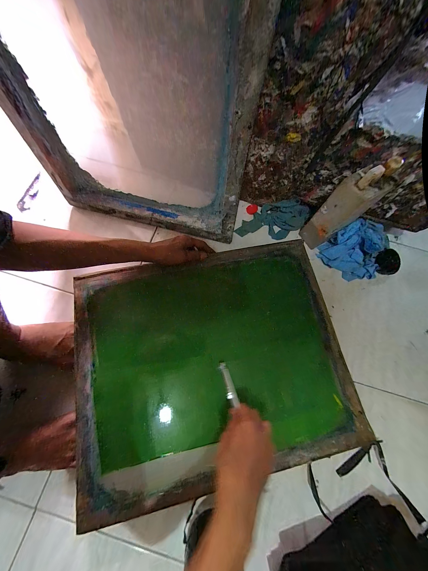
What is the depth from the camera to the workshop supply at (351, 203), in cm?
43.2
